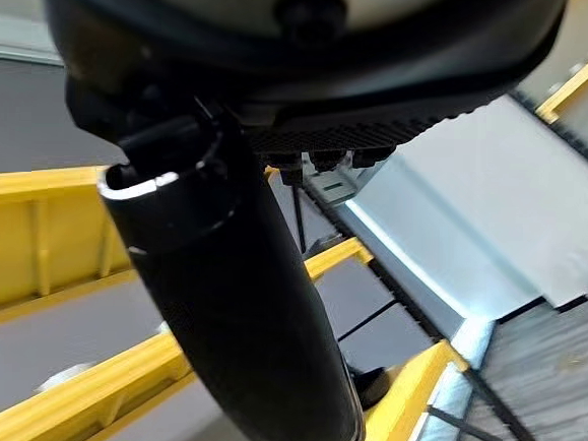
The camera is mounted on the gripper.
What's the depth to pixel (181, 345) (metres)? 0.071
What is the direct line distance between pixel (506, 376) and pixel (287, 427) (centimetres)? 190.4
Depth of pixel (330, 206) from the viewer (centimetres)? 96.2
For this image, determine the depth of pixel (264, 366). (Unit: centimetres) 7.2
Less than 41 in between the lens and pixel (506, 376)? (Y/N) N.
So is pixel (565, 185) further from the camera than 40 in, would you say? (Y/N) Y.
